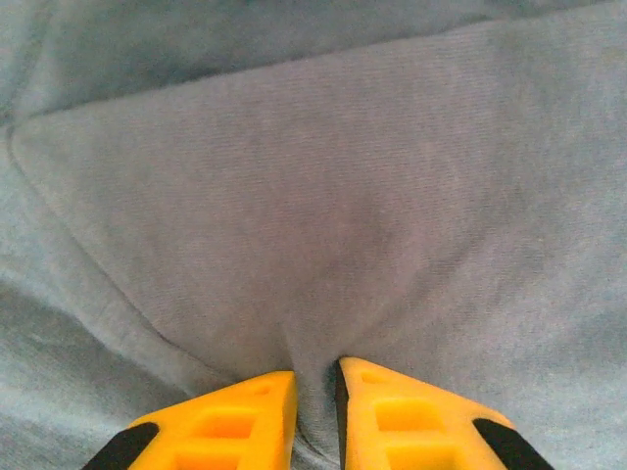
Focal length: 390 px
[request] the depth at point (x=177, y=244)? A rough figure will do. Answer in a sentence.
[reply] From the viewpoint of this photo, point (x=177, y=244) is 3 inches away.
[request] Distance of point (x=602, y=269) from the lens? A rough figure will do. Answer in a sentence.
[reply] Measured from the camera, point (x=602, y=269) is 3 inches away.
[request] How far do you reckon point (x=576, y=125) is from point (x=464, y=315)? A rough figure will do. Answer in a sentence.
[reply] As the crow flies, point (x=576, y=125) to point (x=464, y=315) is 2 inches.
